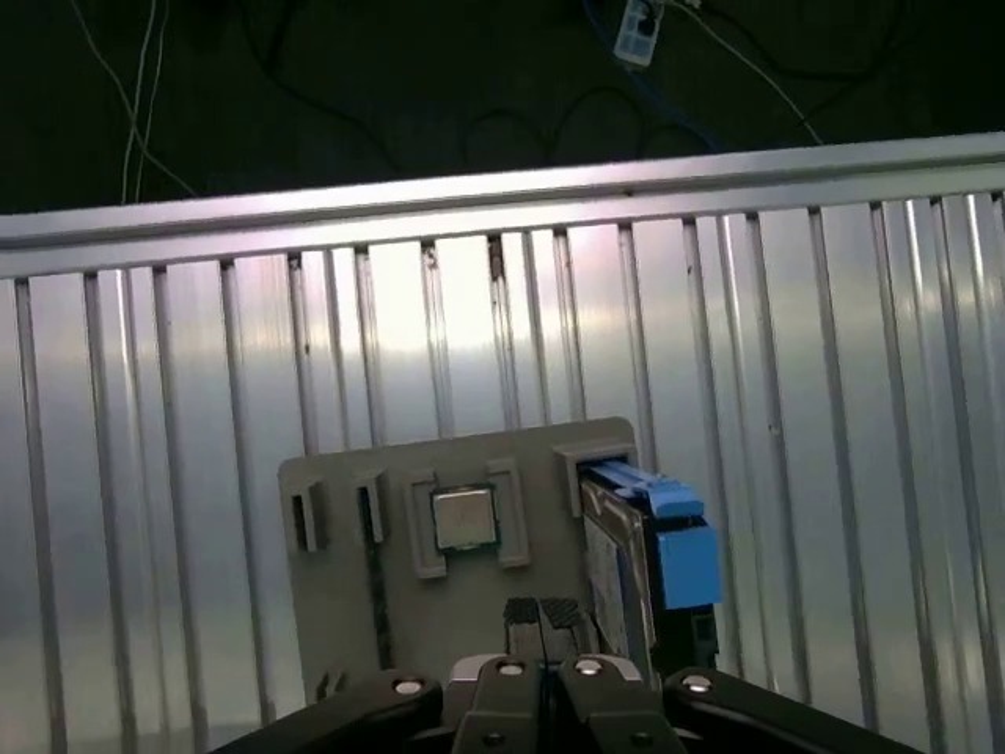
<question>Choose right or left: which side of the disk is the chip on in the image?
A) left B) right</question>
<answer>A</answer>
<question>Check this for me: is the chip wider than 2 cm?
A) No B) Yes</question>
<answer>B</answer>
<question>compared to the disk, is the chip farther from or closer to the camera?
A) farther B) closer</question>
<answer>A</answer>
